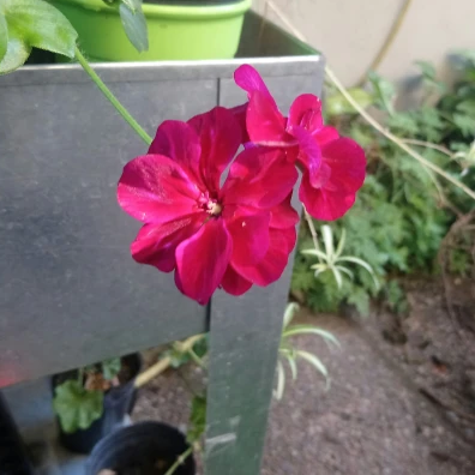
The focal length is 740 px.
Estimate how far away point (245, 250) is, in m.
0.302
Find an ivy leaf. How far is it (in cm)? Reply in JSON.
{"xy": [1, 16], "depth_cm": 29.4}
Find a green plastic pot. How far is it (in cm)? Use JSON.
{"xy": [162, 28], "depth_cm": 47.0}
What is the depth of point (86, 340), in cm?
49.4
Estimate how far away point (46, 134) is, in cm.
41.9
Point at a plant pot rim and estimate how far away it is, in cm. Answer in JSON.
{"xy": [154, 7], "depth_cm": 45.9}
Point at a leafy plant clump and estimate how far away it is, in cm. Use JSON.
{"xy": [85, 395], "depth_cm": 71.0}
